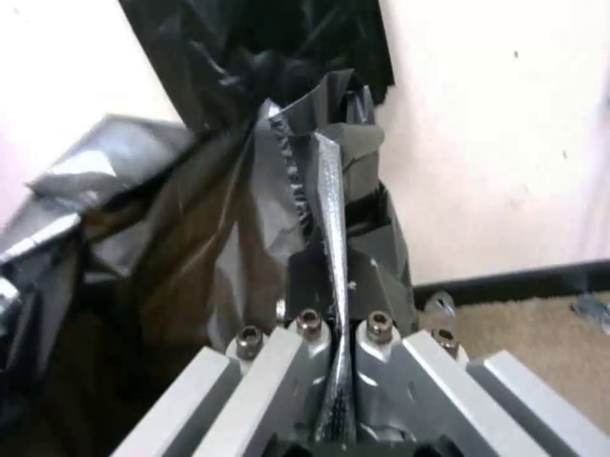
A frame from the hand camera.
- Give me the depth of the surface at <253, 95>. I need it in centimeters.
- ~40.7 cm.
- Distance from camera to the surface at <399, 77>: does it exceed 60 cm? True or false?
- False.
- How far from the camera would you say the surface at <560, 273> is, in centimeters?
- ~56.0 cm.
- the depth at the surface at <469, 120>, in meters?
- ~0.439 m.
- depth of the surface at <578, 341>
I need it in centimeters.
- ~53.2 cm.
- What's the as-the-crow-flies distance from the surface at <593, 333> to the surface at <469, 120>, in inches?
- ~14.6 in.
